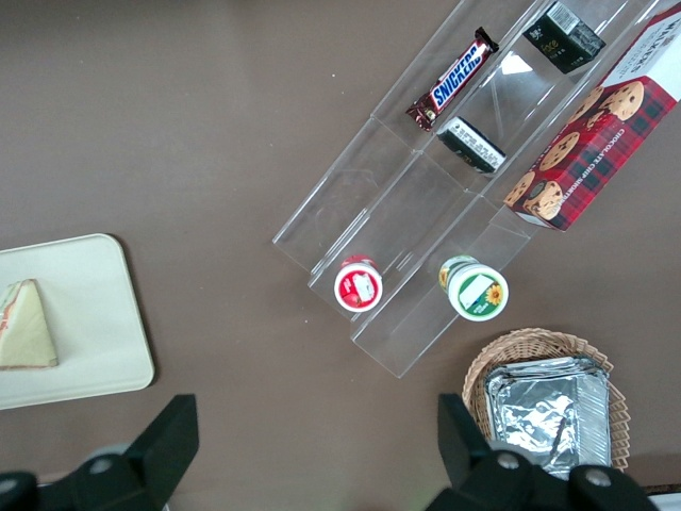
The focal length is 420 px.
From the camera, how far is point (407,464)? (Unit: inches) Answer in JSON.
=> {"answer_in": 27.0}
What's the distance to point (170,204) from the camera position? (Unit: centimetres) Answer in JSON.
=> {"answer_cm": 62.9}
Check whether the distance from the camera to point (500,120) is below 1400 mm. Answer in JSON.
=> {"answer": true}
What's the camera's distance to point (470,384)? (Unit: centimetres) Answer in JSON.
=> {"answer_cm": 62.0}
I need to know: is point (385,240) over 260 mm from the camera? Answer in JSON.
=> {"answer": true}
